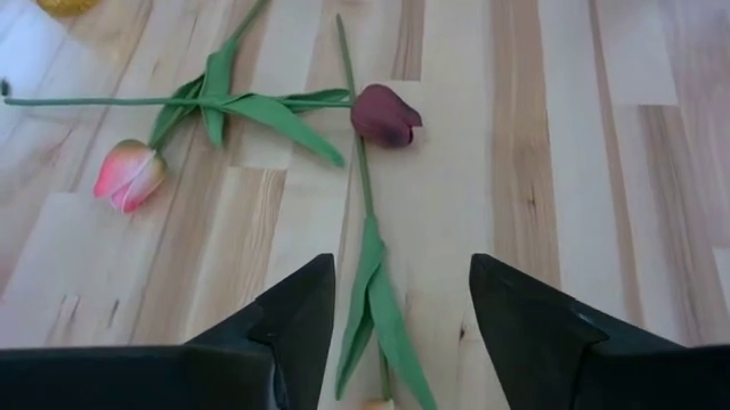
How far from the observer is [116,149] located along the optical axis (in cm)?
23.8

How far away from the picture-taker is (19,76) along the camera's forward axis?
312 millimetres

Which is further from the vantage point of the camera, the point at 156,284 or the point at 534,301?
the point at 156,284

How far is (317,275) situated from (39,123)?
1.095ft

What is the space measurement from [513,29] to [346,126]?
0.507 feet

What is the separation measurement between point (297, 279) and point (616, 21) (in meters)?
0.33

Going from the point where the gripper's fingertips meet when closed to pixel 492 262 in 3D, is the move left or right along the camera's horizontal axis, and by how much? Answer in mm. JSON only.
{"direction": "right", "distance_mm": 23}

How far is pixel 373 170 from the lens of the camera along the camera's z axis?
25.2 cm

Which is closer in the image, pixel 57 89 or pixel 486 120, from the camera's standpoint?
pixel 486 120

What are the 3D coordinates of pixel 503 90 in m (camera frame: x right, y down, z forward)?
(0.098, -0.086, 0.267)

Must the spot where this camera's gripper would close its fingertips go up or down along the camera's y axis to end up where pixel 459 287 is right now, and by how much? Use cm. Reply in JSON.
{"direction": "down", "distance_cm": 2.8}

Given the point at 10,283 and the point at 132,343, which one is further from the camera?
the point at 10,283

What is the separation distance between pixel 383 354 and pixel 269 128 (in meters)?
0.18

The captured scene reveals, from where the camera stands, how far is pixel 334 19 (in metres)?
0.31

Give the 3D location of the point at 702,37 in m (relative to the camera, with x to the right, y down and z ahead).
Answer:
(0.246, -0.127, 0.270)

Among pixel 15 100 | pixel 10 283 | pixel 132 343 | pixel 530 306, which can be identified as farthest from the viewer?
pixel 15 100

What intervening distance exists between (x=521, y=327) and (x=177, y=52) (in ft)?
1.11

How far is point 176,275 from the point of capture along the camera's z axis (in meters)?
0.24

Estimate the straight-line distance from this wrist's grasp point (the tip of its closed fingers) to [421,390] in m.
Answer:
0.12

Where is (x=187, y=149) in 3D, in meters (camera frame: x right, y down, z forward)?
(-0.134, -0.044, 0.271)

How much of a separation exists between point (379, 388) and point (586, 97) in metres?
0.24

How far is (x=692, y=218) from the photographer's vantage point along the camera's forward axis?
22.3 centimetres

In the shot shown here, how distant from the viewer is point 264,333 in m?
0.06

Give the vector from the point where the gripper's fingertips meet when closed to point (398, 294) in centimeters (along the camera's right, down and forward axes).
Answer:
(0.8, 3.2, 11.2)

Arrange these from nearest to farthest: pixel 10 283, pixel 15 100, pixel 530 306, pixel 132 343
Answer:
1. pixel 530 306
2. pixel 132 343
3. pixel 10 283
4. pixel 15 100

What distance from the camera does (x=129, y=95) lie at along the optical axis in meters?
0.29

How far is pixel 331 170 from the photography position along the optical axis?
25.5cm
